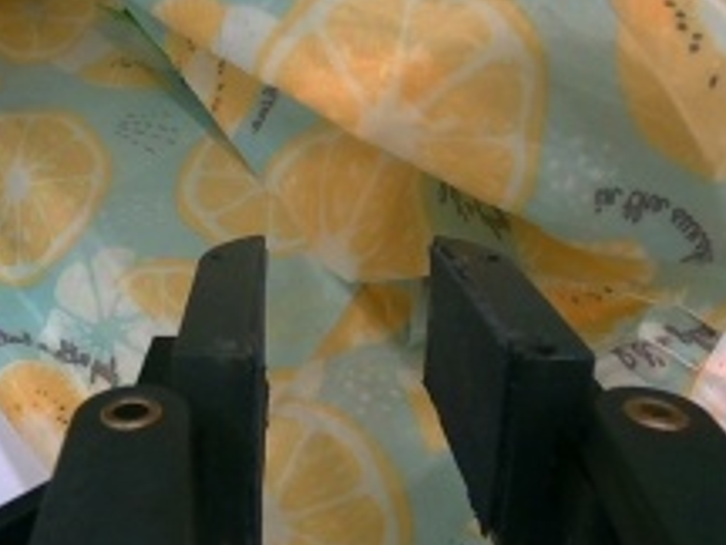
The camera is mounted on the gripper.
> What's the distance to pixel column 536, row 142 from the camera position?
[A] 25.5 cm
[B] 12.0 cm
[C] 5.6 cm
[B]
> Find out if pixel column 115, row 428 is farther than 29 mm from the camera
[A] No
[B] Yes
[B]
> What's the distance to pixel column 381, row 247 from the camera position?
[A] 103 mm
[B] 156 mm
[B]
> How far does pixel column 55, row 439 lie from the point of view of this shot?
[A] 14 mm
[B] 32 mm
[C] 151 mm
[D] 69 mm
[C]
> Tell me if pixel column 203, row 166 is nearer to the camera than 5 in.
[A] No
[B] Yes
[A]
